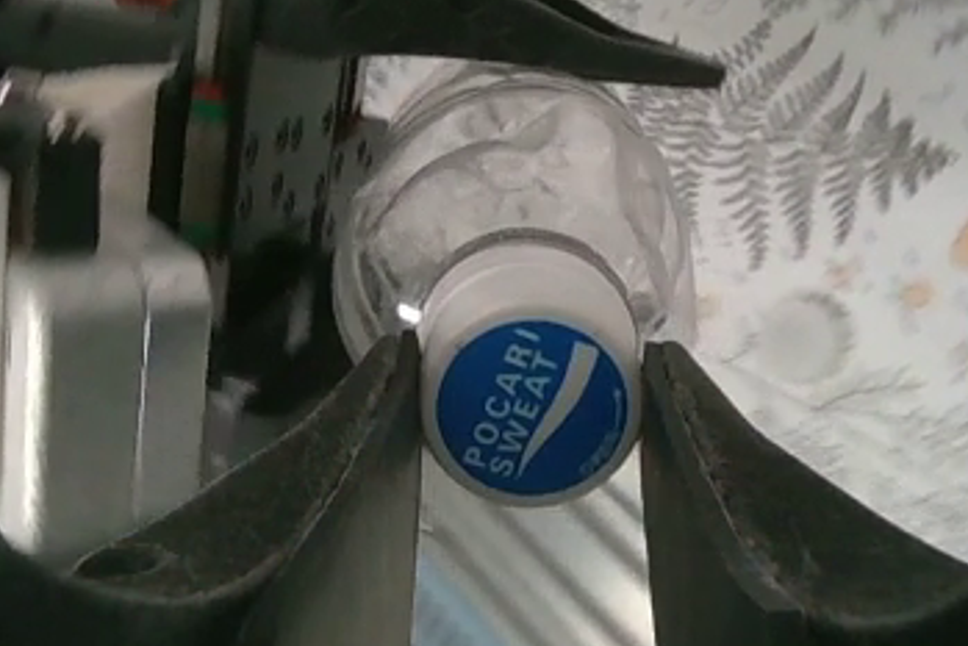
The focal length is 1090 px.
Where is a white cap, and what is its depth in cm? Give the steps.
Position in the image: (528, 325)
Edges: (422, 372), (639, 372)
Apparent size = 639 − 422 = 217 px
Physical size ≈ 2.7 cm
Distance from the camera = focal length × physical size / apparent size = 1090 × 2.7 / 217 = 13.6 cm
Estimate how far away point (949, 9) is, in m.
0.41
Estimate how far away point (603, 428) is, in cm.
10.6
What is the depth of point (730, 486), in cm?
9.5
